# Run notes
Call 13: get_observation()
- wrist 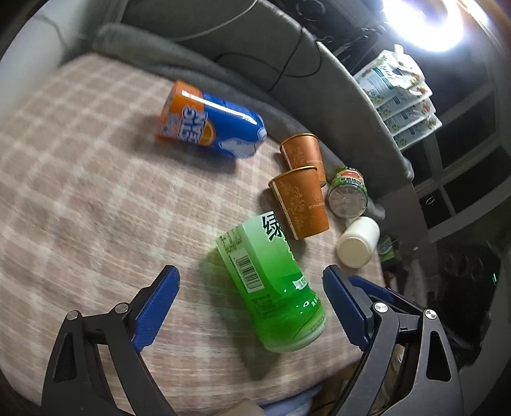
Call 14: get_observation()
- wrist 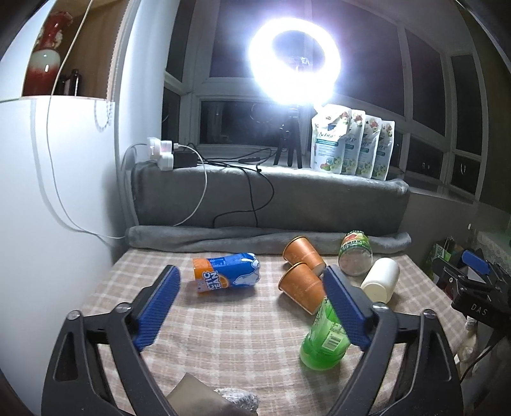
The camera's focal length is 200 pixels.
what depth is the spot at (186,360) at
roughly 20.6 cm

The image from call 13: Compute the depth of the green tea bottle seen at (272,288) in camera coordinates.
roughly 14.1 cm

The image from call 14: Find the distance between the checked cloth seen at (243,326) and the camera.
roughly 28.1 cm

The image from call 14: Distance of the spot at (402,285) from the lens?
roughly 35.2 cm

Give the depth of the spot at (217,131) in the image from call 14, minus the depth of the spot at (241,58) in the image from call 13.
89.1 cm

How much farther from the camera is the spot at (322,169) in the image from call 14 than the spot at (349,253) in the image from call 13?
26.8 cm

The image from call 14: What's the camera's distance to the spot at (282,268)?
roughly 43.5 cm

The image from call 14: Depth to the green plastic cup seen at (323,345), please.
roughly 18.4 cm

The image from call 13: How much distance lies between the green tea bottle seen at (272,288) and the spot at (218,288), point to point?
roughly 5.4 cm

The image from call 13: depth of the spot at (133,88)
roughly 19.1 cm

